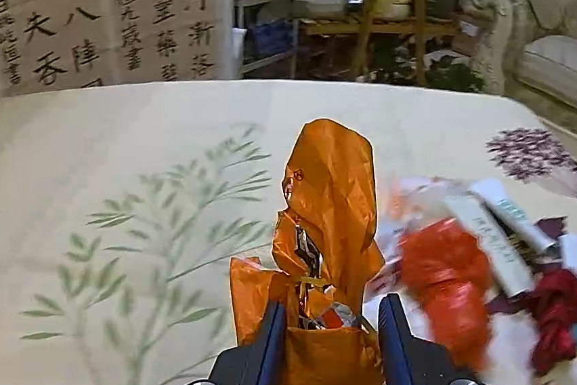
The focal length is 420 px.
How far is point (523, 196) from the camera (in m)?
0.32
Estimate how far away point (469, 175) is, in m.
0.34
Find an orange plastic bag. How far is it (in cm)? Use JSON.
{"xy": [332, 377], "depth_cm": 11.1}
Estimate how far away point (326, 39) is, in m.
1.43
